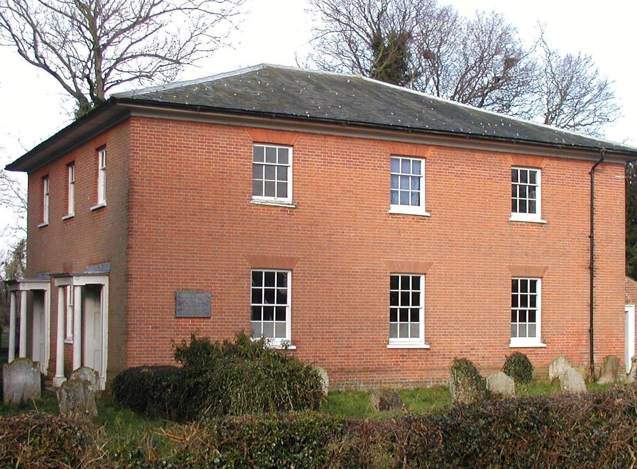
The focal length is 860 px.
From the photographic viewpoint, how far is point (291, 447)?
26.0ft

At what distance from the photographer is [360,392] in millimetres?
21233

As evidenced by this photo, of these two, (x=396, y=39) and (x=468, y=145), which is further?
(x=396, y=39)

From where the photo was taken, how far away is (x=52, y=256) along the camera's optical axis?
2611 centimetres

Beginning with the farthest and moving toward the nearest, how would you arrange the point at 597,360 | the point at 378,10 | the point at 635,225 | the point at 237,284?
the point at 378,10, the point at 635,225, the point at 597,360, the point at 237,284

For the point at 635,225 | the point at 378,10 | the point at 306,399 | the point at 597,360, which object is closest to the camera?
the point at 306,399

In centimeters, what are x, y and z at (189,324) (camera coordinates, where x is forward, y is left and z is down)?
(1987, 299, 209)

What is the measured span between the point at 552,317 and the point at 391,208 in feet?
19.1

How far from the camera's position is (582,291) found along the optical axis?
24.6 m

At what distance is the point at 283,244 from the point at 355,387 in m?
4.03

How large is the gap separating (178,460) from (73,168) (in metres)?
18.5

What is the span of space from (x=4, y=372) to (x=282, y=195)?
7.65m

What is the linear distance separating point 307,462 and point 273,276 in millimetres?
13163

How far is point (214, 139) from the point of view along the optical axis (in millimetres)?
20430

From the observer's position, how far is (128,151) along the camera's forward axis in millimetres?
19851

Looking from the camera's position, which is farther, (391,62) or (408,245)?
(391,62)

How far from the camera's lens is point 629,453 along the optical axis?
31.1 feet

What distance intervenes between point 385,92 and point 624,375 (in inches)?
432

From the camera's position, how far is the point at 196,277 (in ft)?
65.8

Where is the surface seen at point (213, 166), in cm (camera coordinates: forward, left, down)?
(2042, 251, -163)

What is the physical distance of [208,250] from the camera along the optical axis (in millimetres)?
20231

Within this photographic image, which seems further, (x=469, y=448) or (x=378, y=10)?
(x=378, y=10)

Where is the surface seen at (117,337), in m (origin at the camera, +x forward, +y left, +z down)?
(19.95, 4.66, 2.38)
